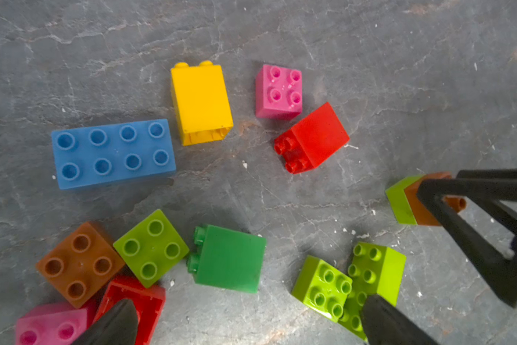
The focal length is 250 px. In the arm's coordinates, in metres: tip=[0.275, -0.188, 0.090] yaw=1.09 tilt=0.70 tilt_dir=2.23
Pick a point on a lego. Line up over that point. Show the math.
Lego: at (225, 265)
Where the gripper would land: (217, 280)
Gap right in the picture ≈ 0.005 m
Gap up in the picture ≈ 0.008 m
Picture right, in the arm's axes = (cos(yaw), sin(yaw)) = (cos(1.09), sin(1.09)) = (0.462, 0.887)
Picture up, in the arm's axes = (-sin(yaw), cos(yaw)) = (-0.887, 0.462)
Move = gap right * picture right + gap up * picture up = 0.005 * (0.462, 0.887) + 0.008 * (-0.887, 0.462) = (-0.005, 0.008) m
Goal = tip + move = (0.275, -0.188) + (-0.005, 0.008) = (0.270, -0.180) m
Distance to move = sqrt((-0.005)^2 + 0.008^2) = 0.009 m
Lined up to begin with (within 0.02 m)? 0.009 < 0.02, so yes
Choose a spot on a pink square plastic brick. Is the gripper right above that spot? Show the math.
Pink square plastic brick: at (279, 82)
Where the gripper would land: (217, 280)
Gap right in the picture ≈ 0.047 m
Gap up in the picture ≈ 0.127 m
Picture right, in the arm's axes = (cos(yaw), sin(yaw)) = (cos(1.09), sin(1.09)) = (0.462, 0.887)
Picture up, in the arm's axes = (-sin(yaw), cos(yaw)) = (-0.887, 0.462)
Move = gap right * picture right + gap up * picture up = 0.047 * (0.462, 0.887) + 0.127 * (-0.887, 0.462) = (-0.091, 0.100) m
Goal = tip + move = (0.275, -0.188) + (-0.091, 0.100) = (0.184, -0.088) m
Distance to move = sqrt((-0.091)^2 + 0.100^2) = 0.135 m
Lined up (within 0.02 m)? 0.135 >= 0.02, so no
